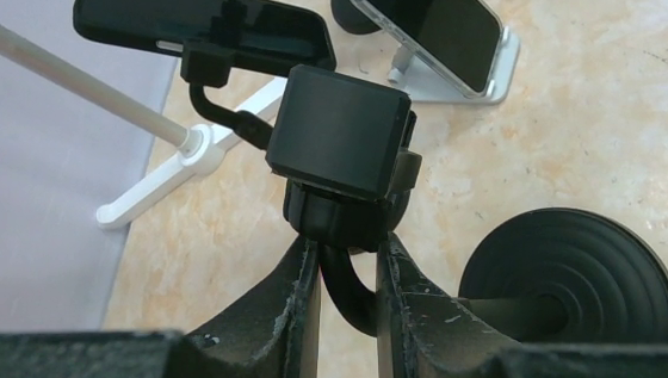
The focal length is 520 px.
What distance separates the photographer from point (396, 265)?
0.117 metres

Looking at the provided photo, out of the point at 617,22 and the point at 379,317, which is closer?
the point at 379,317

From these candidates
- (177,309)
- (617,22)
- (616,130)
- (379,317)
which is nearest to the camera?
(379,317)

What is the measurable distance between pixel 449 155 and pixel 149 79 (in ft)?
1.696

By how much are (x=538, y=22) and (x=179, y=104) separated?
1.588 ft

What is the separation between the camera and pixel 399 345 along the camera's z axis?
96 mm

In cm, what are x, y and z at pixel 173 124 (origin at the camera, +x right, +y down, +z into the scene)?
(-17.9, -7.2, 57.9)

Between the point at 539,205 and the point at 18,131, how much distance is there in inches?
23.22

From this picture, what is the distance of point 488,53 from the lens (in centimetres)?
41.2

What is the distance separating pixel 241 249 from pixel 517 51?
32.7 cm

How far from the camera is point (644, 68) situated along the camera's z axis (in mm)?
361

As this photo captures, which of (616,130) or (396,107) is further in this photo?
(616,130)

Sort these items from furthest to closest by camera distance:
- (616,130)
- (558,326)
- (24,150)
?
(24,150) → (616,130) → (558,326)

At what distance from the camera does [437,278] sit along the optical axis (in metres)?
0.399

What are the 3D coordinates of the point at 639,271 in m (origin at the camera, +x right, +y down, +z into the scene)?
(0.147, 0.040, 0.243)

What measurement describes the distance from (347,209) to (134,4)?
23.6 centimetres

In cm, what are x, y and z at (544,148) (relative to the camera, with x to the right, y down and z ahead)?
(16.0, -3.1, 38.5)

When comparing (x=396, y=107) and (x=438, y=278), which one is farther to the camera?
(x=438, y=278)

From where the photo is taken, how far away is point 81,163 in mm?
679

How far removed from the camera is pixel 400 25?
0.352 metres

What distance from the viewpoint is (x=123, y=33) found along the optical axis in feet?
0.910

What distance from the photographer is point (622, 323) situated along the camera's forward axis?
0.243m

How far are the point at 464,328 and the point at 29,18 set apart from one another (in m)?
0.726
